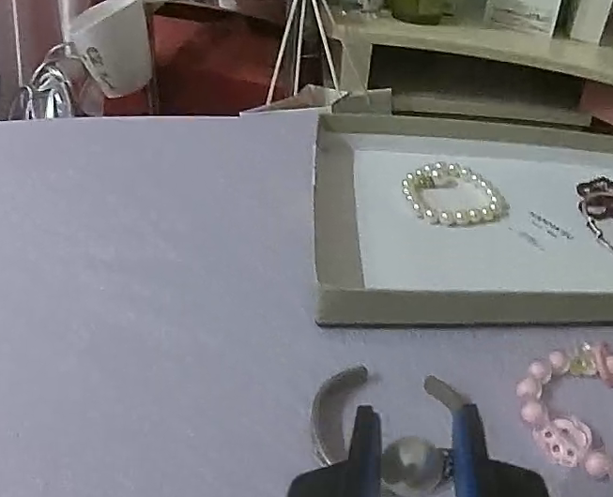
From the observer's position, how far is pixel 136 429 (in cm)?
23.9

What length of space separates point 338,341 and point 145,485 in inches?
4.58

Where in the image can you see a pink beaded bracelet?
[604,429]

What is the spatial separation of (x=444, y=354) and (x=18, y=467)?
0.686ft

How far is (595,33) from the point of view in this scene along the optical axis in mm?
777

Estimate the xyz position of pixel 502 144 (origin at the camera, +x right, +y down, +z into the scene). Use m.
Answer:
(0.149, -0.082, 0.424)

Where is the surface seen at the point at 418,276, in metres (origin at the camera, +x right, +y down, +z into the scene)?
(0.062, 0.015, 0.319)

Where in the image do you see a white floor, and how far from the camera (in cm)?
(452, 260), 33.1 cm

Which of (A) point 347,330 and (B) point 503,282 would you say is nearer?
(A) point 347,330

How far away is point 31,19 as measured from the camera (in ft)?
3.24

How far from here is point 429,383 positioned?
25.3 cm

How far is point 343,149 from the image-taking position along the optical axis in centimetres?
42.4

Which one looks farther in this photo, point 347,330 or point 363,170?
point 363,170

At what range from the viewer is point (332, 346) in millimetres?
277

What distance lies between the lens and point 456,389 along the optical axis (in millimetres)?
254

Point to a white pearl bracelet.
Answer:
(453, 198)

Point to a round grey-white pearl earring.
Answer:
(408, 467)

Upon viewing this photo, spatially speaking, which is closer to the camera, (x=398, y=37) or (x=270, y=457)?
(x=270, y=457)

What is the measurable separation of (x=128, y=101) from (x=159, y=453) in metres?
0.61

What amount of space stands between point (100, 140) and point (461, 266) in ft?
0.99

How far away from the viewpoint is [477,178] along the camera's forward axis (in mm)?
392
